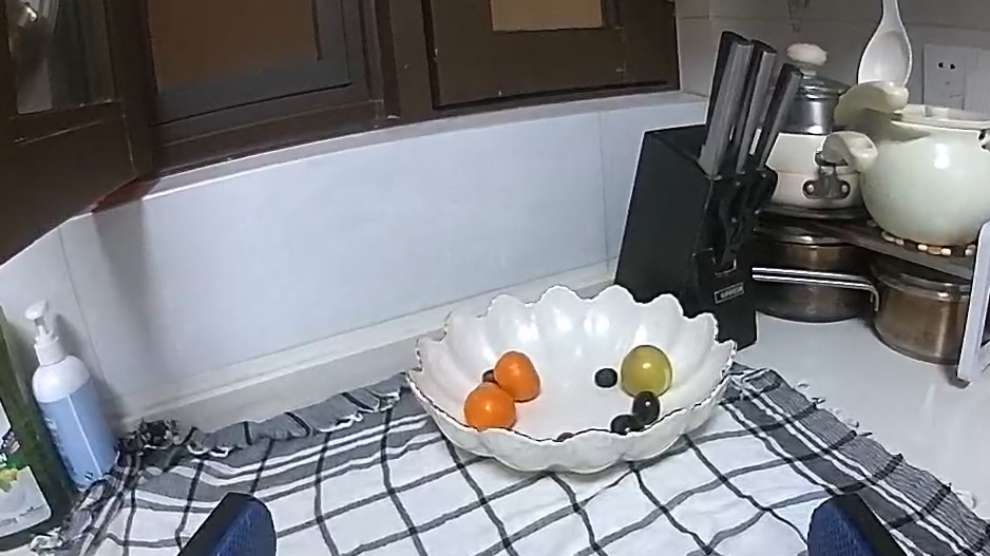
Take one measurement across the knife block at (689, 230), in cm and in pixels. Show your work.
True size ≈ 13.3 cm
Edge pixels: (627, 219), (752, 242)
Size in the image = sqrt((752 - 627)^2 + (242 - 219)^2) = 127 px
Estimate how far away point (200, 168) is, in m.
0.562
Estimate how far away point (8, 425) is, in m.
0.394
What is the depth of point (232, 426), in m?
0.569
